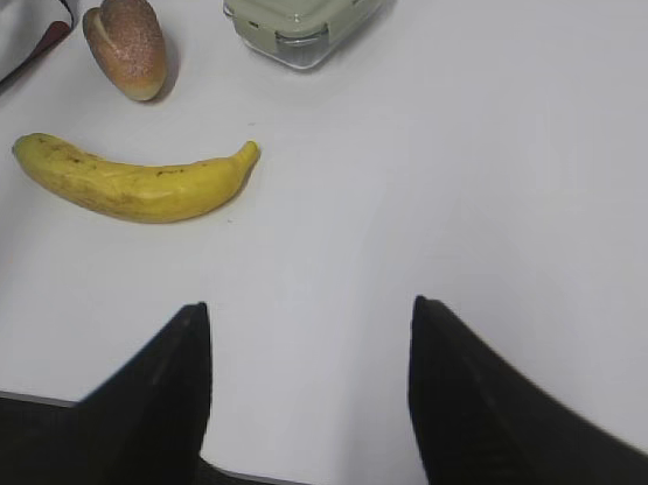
From where the picture was taken, the point at (404, 423) is about 33 cm away.
The estimated depth of the point at (489, 18) from the camera is 53 cm.
From where the picture was taken, the point at (251, 461) is about 33 cm away.
Going straight from the point at (489, 18) to the point at (197, 22) covers 28 cm.
The point at (544, 219) lies at a distance from the point at (251, 461) of about 25 cm.
